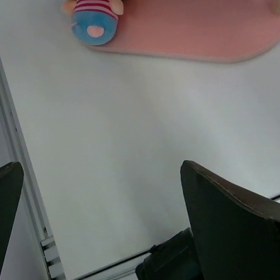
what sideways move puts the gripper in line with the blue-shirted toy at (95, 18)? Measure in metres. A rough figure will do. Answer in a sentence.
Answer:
With respect to the gripper tips, the lateral displacement of the blue-shirted toy at (95, 18) is 0.01 m left.
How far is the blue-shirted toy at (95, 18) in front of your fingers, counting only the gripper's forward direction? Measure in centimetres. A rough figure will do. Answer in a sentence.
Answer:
The remaining forward travel before the fingers are even with the blue-shirted toy at (95, 18) is 37 cm.
